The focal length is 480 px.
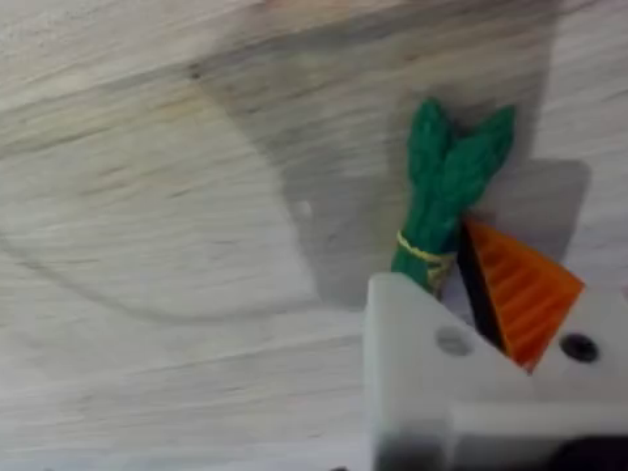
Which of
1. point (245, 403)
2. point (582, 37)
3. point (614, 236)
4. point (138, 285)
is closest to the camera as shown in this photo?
point (582, 37)

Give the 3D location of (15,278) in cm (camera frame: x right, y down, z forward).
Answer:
(-13.4, 1.9, 22.3)

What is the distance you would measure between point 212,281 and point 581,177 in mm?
161

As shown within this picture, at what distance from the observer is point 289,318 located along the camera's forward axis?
22.3cm

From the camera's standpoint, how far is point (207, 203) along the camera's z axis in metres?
0.199

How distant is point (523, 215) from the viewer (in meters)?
0.191

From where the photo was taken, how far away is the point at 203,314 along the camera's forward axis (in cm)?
22.6

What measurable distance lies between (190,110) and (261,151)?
29mm

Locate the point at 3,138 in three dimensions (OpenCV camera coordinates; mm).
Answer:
(-119, -37, 192)

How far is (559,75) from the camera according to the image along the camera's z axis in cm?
16.5

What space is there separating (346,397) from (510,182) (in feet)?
0.438

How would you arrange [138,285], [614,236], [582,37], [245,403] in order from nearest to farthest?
[582,37] → [614,236] → [138,285] → [245,403]

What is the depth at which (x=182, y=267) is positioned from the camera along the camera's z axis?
0.704 feet

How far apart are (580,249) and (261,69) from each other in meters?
0.149

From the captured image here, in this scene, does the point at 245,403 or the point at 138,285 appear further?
the point at 245,403

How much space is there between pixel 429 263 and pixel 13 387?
0.731 ft

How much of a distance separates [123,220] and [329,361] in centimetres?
11.4

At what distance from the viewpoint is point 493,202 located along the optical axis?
18.8 cm

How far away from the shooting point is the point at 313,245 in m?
0.204

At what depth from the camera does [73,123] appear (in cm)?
18.7

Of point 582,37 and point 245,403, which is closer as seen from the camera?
point 582,37

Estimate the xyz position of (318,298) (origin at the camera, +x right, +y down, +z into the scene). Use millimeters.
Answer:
(2, 29, 217)

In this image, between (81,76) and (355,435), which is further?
(355,435)
